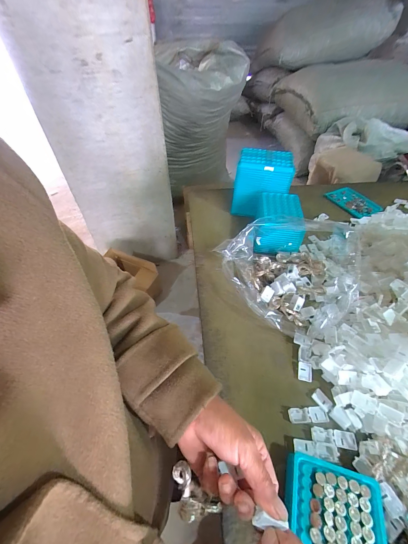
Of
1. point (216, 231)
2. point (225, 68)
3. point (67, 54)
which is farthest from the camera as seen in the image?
point (225, 68)

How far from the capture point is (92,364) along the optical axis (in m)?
0.183

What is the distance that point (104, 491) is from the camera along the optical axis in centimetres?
18.0

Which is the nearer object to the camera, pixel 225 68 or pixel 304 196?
pixel 304 196

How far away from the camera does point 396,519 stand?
265mm

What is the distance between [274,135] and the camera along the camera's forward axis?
2.246 metres

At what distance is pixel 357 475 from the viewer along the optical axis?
0.274 metres

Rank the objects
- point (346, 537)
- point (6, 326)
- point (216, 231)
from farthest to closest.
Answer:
point (216, 231), point (346, 537), point (6, 326)

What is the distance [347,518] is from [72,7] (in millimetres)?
1167

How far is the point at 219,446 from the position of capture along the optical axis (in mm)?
225

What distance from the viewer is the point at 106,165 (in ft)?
3.185

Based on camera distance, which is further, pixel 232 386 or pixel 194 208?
pixel 194 208

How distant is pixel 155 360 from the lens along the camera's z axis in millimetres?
264

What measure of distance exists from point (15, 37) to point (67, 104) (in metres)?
0.178

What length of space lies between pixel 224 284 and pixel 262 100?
7.816 feet

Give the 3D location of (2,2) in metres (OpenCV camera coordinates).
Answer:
(-0.514, -0.689, 0.607)

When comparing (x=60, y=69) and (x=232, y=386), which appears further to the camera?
(x=60, y=69)

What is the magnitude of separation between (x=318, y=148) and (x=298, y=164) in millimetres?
336

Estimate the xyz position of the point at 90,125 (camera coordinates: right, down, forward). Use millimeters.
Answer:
(-412, -528, 859)

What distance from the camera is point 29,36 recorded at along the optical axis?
2.151ft

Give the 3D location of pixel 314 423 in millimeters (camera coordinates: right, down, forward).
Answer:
(152, 208, 327)

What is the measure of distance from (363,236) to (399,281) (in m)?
0.160

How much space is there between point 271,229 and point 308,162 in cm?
177.9
